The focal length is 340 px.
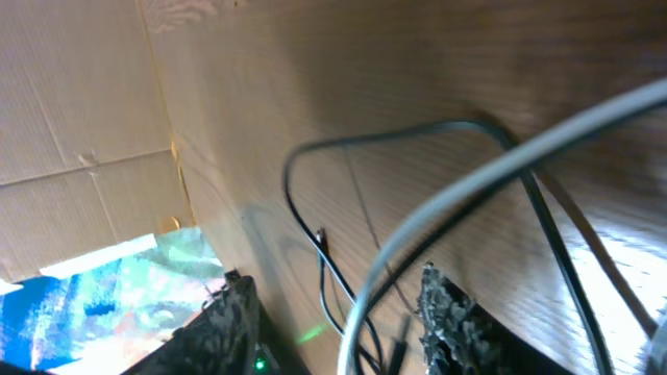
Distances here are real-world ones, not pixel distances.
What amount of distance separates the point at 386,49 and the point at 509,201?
0.079m

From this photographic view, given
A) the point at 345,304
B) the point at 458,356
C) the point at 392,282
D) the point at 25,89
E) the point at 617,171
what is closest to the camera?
the point at 458,356

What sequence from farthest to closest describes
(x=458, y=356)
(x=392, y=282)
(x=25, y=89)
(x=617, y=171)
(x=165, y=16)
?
(x=25, y=89) > (x=165, y=16) > (x=392, y=282) > (x=617, y=171) > (x=458, y=356)

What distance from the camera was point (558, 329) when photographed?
0.112 m

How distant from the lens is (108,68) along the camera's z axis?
26.73 inches

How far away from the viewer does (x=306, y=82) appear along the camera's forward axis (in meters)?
0.207

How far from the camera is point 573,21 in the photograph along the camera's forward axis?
8.6cm

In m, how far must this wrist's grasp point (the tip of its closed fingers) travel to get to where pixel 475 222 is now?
0.069

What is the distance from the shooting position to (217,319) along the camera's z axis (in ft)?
0.229

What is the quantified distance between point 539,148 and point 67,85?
81.8 cm

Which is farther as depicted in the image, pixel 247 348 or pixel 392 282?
pixel 392 282

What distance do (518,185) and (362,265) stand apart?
119mm

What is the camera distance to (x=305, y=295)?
313mm

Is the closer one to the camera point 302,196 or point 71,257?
point 302,196

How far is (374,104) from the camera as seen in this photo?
0.160 metres

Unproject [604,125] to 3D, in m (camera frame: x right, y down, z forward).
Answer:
(0.071, -0.016, 0.086)

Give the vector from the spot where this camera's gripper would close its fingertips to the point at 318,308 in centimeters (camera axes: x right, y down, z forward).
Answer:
(-1.0, 7.2, 19.9)

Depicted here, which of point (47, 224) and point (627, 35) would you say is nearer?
point (627, 35)

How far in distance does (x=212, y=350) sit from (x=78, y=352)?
103.7cm

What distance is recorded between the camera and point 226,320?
2.76 inches

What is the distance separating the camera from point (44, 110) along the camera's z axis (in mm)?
645

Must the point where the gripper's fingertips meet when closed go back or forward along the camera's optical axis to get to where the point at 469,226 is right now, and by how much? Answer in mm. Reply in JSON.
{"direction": "forward", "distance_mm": 37}

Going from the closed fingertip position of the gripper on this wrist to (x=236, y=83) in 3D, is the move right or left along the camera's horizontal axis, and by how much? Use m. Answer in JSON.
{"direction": "left", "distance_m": 0.088}

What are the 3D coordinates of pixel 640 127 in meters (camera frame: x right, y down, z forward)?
(0.075, -0.014, 0.081)

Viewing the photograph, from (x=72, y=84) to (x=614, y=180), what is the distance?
2.740 feet

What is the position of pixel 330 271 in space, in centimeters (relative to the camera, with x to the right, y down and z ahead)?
(0.0, 6.3, 25.1)

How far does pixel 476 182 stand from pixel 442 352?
6.8 centimetres
